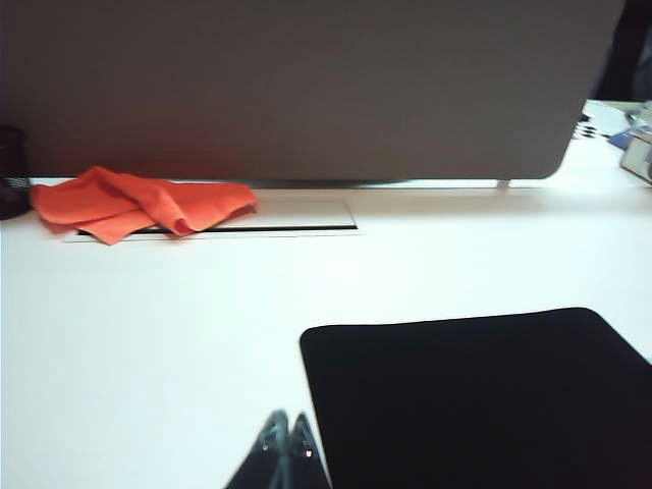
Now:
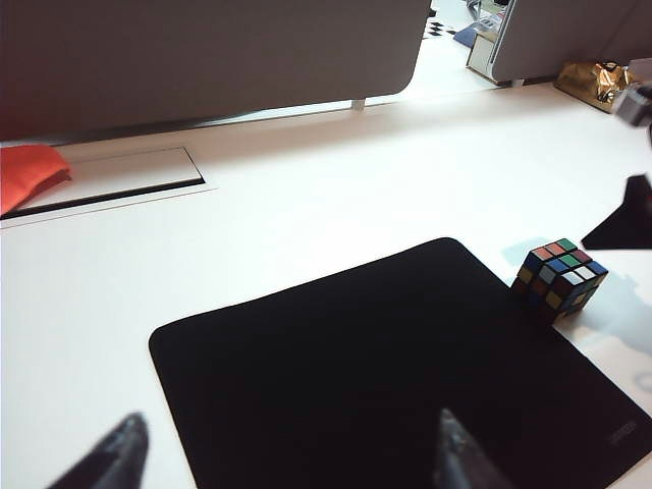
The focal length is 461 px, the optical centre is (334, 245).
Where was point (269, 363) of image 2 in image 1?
[400, 377]
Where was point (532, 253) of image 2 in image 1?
out of view
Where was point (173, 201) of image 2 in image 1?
[330, 239]
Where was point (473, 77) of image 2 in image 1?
[626, 176]
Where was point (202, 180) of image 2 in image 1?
[355, 227]
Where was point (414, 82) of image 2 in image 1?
[561, 173]
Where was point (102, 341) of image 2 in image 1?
[265, 330]
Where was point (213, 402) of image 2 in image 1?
[348, 396]
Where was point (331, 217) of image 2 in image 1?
[468, 272]
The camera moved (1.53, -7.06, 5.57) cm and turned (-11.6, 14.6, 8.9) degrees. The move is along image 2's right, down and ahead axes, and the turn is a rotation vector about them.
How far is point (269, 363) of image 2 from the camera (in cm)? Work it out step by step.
Same point in image 1: (400, 377)
Lens distortion: small
Corrected for the turn = (400, 377) rotated by (11.6, -14.6, -8.9) degrees = (293, 277)
Shift in y = 277 − 363 = -86 px
Pixels from centre = 277 − 245 = 32 px
Depth = (focal length × move down − pixels from centre × move ahead) / shift = (461 × (-7.06) − 32 × 5.57) / (-86) = (-3254.66 − 178.24) / (-86) = -3432.9 / (-86) = 39.9 cm
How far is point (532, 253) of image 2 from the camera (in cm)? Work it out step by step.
Same point in image 1: out of view, so can't triangulate
Estimated depth ≈ 48.1 cm
